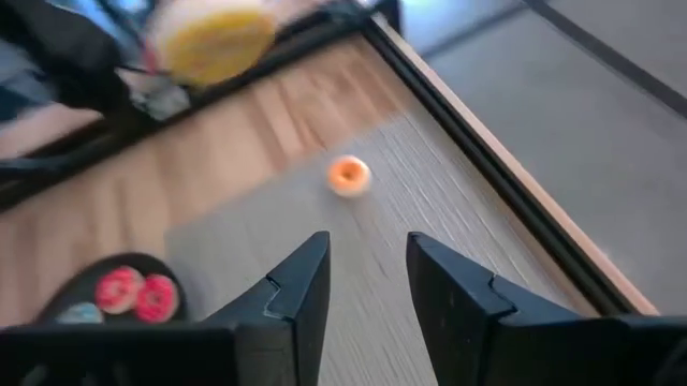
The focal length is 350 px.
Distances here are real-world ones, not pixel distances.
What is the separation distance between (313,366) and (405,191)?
33.3cm

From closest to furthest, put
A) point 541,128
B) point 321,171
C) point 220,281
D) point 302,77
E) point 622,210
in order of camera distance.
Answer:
point 220,281
point 321,171
point 302,77
point 622,210
point 541,128

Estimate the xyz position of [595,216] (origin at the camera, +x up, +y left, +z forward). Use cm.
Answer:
(-7.9, -88.7, 122.0)

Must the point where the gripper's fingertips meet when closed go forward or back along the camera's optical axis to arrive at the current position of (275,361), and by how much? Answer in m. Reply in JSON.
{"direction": "back", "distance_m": 0.064}

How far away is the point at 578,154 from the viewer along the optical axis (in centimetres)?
133.1

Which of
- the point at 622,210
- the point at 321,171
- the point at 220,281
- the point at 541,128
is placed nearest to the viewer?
the point at 220,281

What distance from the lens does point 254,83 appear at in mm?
524

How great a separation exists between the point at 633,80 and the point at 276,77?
1.609m

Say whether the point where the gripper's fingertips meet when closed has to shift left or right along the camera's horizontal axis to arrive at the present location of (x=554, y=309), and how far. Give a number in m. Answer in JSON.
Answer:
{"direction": "right", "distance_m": 0.027}

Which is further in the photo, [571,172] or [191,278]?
[571,172]

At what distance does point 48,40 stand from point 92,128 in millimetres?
177

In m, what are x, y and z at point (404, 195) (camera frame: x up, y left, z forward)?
(-0.002, -0.069, 0.397)

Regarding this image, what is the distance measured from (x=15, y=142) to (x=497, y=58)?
172.0 centimetres

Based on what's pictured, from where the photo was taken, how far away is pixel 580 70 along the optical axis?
1498 millimetres

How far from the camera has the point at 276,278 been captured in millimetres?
74

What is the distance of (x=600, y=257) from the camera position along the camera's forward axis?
0.314m

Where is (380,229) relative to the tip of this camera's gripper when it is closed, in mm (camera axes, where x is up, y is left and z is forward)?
(-21, -31, 274)

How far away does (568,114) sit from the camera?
141.6cm

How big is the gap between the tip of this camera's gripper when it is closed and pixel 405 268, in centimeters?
26.3

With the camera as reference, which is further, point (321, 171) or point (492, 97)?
point (492, 97)

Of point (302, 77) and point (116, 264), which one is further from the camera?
point (302, 77)

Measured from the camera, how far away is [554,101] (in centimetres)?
145.3

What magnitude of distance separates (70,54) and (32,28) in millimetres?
35

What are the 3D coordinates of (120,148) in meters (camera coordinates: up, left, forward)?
(0.066, 0.324, 0.509)

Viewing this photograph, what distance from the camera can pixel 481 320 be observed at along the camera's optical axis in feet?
0.207

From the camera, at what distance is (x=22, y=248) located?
0.462 metres

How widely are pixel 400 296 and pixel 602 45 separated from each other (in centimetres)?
177.8
